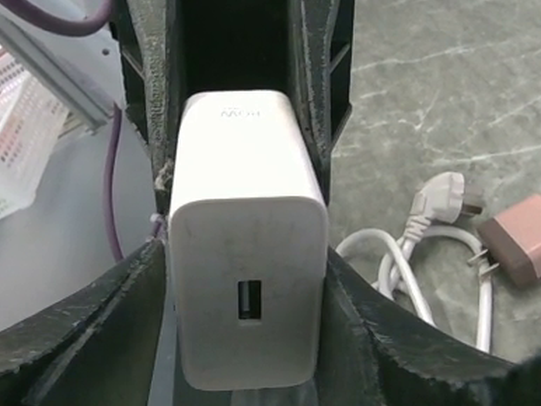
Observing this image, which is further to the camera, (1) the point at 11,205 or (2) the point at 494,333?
(1) the point at 11,205

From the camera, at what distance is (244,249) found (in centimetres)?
11.0

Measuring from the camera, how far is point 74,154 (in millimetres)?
786

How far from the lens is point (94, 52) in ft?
1.331

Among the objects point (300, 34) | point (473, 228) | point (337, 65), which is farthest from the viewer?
point (473, 228)

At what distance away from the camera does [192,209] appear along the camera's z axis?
0.104 metres

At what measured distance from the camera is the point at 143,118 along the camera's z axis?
189 mm

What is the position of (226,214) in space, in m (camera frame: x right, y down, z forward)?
(-0.008, 0.002, 0.105)

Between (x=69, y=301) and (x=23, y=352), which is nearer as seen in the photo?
(x=23, y=352)

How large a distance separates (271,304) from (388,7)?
54.9 centimetres

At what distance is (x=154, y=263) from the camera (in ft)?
0.425

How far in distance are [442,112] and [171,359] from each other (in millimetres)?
303

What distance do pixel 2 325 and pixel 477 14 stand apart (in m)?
0.598

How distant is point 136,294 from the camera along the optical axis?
0.112 meters

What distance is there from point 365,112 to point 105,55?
0.788 ft

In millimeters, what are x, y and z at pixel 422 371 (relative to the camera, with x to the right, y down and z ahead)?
(18, 20, 65)

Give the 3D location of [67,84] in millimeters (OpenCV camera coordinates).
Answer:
(-261, -153, 696)

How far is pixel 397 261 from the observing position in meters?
0.364

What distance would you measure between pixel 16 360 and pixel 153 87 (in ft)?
0.280

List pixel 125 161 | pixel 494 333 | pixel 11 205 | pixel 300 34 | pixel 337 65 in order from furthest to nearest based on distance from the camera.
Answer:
pixel 11 205
pixel 125 161
pixel 494 333
pixel 337 65
pixel 300 34

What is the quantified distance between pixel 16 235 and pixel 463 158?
582 millimetres

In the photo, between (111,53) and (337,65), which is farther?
(111,53)

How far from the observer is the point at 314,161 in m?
0.138
